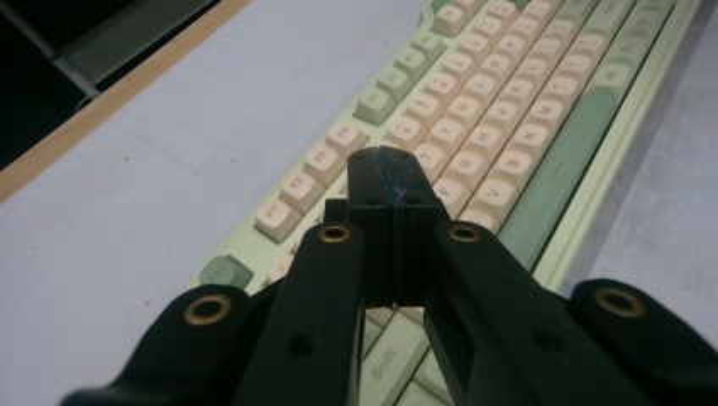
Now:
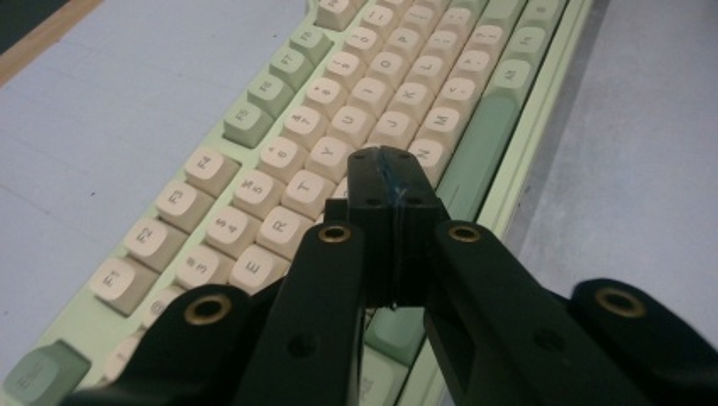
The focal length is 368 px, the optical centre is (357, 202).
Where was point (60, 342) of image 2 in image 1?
[229, 256]
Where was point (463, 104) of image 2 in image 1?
[565, 98]
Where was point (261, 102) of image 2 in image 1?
[388, 89]
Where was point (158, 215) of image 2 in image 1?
[304, 169]
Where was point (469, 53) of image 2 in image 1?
[572, 57]
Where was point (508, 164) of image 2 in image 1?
[606, 150]
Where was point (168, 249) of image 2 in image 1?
[311, 197]
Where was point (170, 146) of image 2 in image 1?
[295, 127]
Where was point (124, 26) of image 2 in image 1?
[253, 32]
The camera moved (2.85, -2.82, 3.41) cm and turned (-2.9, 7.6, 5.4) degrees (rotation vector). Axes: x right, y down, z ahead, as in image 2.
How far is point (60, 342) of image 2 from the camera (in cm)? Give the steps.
In image 1: (229, 256)
Lens distortion: small
Without the rotation = (229, 256) rotated by (2.9, -7.6, -5.4) degrees = (178, 254)
Parallax in x = 178 - 60 = 118 px
Pixels from centre = 178 - 357 = -179 px
Depth = (focal length · move right - pixels from centre · move ahead) / parallax = (368 · 2.85 - (-179) · 3.41) / 118 = (1048.8 - (-610.39)) / 118 = 1659.19 / 118 = 14.1 cm
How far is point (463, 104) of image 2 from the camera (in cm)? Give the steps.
In image 1: (565, 98)
Lens distortion: small
Without the rotation = (565, 98) rotated by (2.9, -7.6, -5.4) degrees = (497, 68)
Parallax in y = 68 - 104 = -36 px
Pixels from centre = 68 - 202 = -134 px
Depth = (focal length · move down - pixels from centre · move ahead) / parallax = (368 · (-2.82) - (-134) · 3.41) / (-36) = (-1037.76 - (-456.94)) / (-36) = -580.82 / (-36) = 16.1 cm
